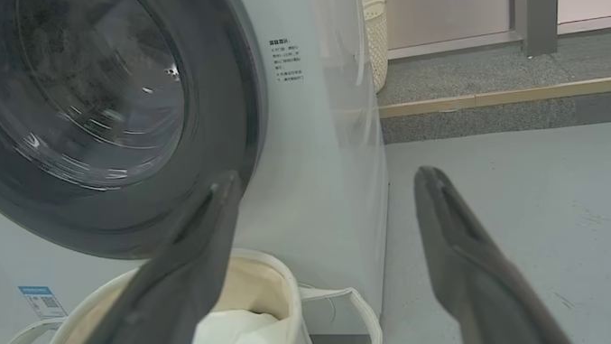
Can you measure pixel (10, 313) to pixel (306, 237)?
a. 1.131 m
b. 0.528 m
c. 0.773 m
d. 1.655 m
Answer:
c
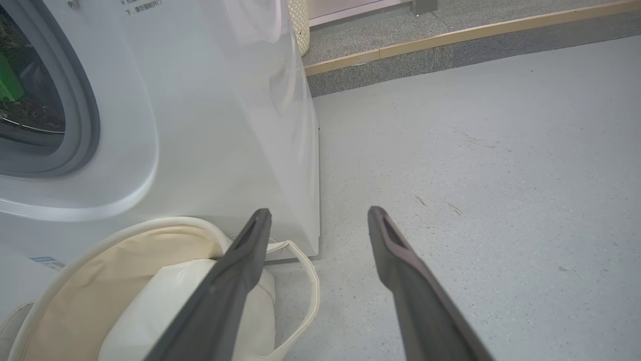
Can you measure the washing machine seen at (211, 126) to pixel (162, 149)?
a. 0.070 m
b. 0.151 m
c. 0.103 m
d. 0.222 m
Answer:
a
